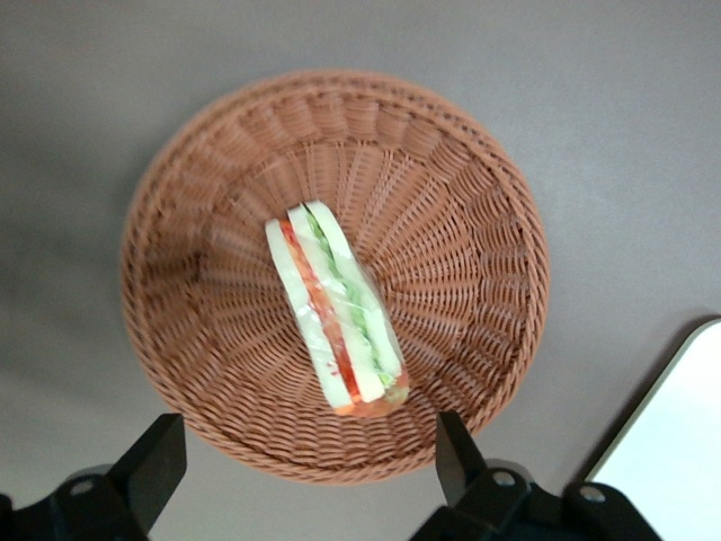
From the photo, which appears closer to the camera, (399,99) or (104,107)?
(399,99)

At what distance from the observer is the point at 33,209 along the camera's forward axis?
33.2 centimetres

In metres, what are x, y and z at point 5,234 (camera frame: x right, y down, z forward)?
(-0.278, -0.032, 0.337)

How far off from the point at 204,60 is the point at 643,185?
34.0 cm

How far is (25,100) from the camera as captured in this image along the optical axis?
1.023ft

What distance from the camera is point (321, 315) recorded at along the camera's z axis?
254 millimetres

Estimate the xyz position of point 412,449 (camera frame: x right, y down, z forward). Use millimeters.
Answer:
(38, 132, 334)

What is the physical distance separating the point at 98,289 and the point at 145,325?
0.084 metres

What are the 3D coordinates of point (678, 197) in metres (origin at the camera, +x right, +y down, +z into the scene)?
(0.245, -0.061, 0.338)

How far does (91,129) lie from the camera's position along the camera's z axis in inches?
12.50

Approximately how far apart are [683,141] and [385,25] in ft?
0.780

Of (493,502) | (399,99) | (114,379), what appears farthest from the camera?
(114,379)

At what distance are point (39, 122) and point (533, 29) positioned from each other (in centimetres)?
36.0

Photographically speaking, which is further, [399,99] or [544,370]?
[544,370]

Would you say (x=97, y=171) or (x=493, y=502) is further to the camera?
(x=97, y=171)

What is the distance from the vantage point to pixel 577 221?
34.1 cm

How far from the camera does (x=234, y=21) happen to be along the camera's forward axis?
301 millimetres

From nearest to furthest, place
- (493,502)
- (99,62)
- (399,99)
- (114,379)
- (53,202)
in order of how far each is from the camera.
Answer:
(493,502) → (399,99) → (99,62) → (53,202) → (114,379)

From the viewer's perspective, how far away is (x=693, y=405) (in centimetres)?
37.7

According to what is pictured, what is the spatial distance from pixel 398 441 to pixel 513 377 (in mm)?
103

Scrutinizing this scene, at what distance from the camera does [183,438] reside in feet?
0.474

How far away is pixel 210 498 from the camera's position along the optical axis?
1.329ft

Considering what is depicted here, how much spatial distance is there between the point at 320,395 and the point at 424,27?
28.6cm
